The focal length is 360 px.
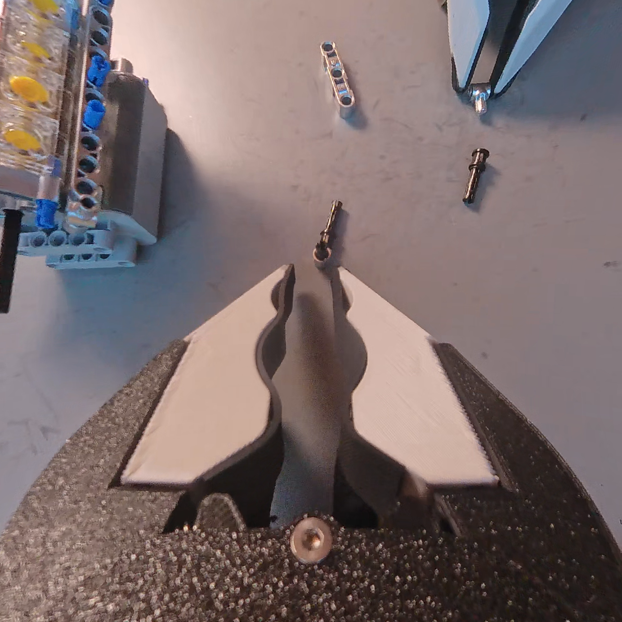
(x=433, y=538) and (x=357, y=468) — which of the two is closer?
(x=433, y=538)

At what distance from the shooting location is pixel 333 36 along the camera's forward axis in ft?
0.615

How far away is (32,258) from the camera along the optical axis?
0.569ft

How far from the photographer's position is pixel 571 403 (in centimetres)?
14.2

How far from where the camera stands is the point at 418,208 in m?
0.164

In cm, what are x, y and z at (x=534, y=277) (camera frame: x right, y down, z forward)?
(9.6, -1.4, 15.4)

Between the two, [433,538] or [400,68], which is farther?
[400,68]

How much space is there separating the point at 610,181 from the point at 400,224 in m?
0.096

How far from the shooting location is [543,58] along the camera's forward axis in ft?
0.574

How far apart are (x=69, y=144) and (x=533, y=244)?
7.30 inches

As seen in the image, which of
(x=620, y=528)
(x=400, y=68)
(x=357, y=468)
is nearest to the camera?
(x=357, y=468)

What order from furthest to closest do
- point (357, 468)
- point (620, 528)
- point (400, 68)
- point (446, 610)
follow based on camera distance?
point (400, 68), point (620, 528), point (357, 468), point (446, 610)

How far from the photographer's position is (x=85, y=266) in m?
0.164

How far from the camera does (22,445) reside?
15.5cm

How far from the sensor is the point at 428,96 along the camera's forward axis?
0.176 meters

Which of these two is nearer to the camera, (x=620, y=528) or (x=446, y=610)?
(x=446, y=610)

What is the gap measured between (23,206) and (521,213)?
0.634ft

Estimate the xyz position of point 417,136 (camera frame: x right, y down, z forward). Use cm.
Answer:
(5.1, -8.3, 17.2)

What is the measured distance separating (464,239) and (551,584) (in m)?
0.134

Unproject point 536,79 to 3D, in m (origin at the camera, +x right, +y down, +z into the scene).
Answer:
(0.110, -0.112, 0.173)

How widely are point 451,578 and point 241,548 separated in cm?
2.9

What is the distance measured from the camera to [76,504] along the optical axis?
6.1 cm

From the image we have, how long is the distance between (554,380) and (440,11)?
190 millimetres
